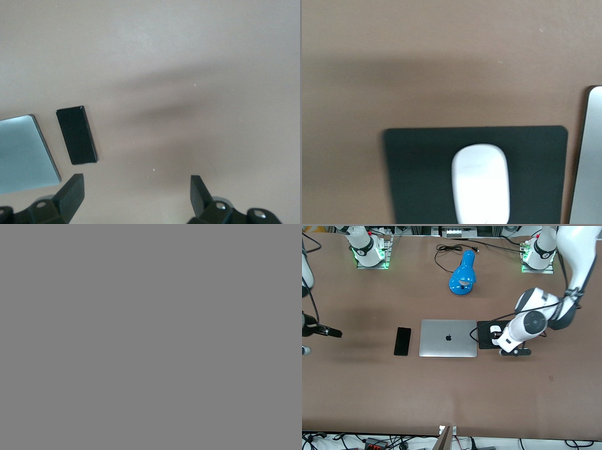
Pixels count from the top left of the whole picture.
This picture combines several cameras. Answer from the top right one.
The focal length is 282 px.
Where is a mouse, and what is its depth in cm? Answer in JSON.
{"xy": [480, 186], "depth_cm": 31.5}
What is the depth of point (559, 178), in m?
0.327
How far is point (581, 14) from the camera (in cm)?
26.7
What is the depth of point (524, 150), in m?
0.314
